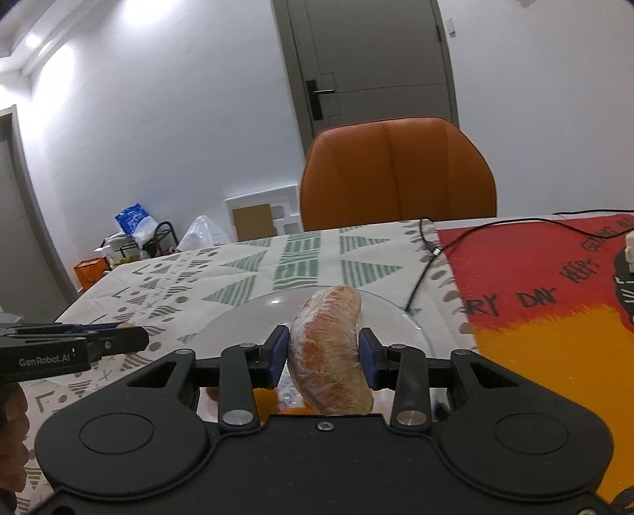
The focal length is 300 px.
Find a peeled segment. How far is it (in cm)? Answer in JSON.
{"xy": [324, 367], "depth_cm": 10.9}
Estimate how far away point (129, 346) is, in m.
0.155
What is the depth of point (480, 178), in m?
0.618
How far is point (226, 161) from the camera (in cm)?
164.3
